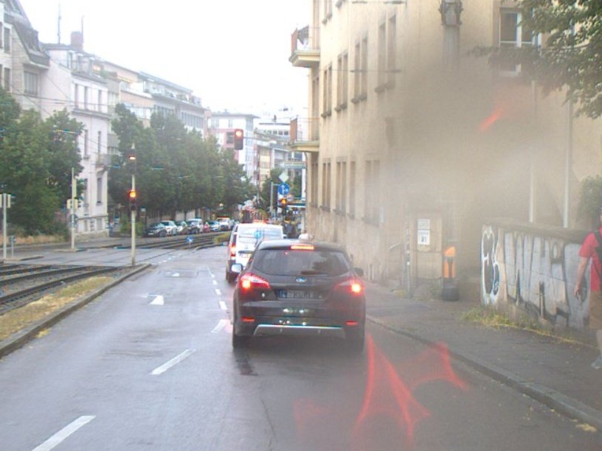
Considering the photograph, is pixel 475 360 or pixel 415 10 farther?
pixel 415 10

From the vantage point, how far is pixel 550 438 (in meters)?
10.2

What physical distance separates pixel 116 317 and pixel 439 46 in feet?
40.2

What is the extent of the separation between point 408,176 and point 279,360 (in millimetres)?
14002

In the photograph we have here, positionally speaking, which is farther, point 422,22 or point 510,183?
point 510,183

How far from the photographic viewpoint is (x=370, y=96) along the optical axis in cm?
3758

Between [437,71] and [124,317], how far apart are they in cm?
1178

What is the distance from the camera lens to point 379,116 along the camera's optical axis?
3594cm

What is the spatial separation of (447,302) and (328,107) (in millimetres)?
22257

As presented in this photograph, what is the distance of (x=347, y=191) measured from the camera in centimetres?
4311

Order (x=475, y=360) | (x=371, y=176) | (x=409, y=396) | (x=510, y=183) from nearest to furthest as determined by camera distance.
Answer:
(x=409, y=396) → (x=475, y=360) → (x=510, y=183) → (x=371, y=176)

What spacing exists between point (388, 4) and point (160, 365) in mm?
21320

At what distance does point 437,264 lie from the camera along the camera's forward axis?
29.0 metres

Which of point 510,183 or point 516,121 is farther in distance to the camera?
point 510,183

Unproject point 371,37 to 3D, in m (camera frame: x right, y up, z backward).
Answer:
(2.23, 5.67, -37.81)

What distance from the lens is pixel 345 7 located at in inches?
1756

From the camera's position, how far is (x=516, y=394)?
1276 cm

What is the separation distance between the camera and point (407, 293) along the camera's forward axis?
2975 cm

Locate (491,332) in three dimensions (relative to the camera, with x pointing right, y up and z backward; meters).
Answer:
(3.22, -1.73, -19.94)

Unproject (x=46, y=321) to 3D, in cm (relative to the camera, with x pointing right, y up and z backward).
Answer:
(-437, -158, -2065)

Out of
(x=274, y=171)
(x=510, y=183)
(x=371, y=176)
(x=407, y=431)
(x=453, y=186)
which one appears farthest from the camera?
(x=274, y=171)

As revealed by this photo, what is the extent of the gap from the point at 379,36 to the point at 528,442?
88.7 ft

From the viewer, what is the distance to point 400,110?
3201 cm
